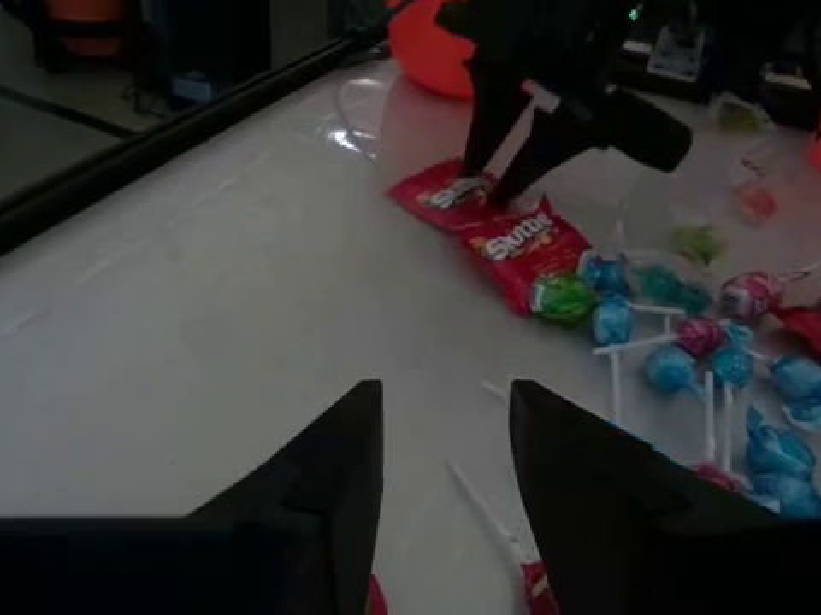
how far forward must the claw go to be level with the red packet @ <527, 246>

22.2 centimetres

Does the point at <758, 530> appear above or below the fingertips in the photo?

Below

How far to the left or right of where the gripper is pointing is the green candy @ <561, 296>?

7.3 centimetres right

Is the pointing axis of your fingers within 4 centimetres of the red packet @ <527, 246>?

Nope

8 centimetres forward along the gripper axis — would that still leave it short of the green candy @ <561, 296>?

Yep

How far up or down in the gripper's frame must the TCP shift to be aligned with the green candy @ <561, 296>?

3.5 centimetres down

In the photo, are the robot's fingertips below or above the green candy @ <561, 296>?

Below

